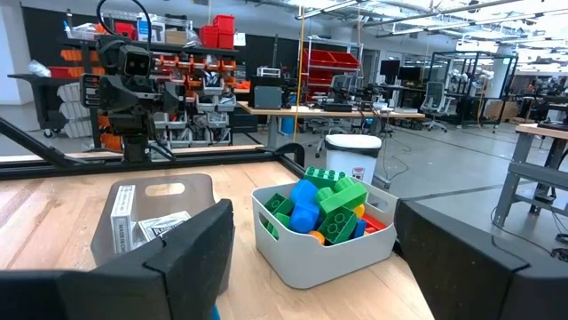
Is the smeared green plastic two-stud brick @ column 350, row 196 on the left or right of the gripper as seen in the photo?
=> Right.
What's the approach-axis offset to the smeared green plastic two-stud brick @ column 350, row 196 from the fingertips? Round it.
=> 9in.
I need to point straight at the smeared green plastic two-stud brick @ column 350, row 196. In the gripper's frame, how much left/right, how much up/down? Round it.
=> Right 3in and down 5in.
